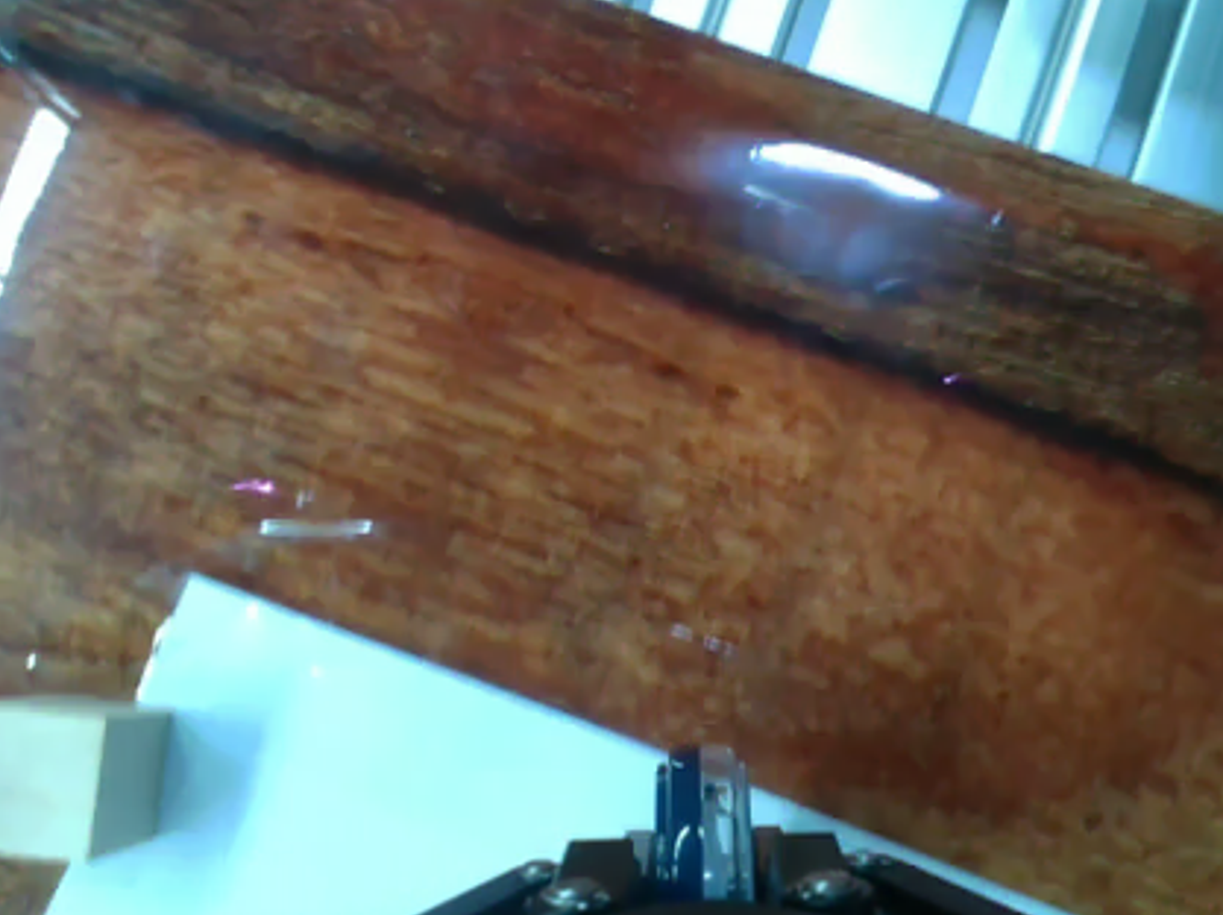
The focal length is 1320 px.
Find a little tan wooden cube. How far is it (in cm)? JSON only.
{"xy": [60, 752], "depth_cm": 26.9}
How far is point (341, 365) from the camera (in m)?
0.31
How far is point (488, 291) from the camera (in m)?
0.31
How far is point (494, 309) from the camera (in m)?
0.31
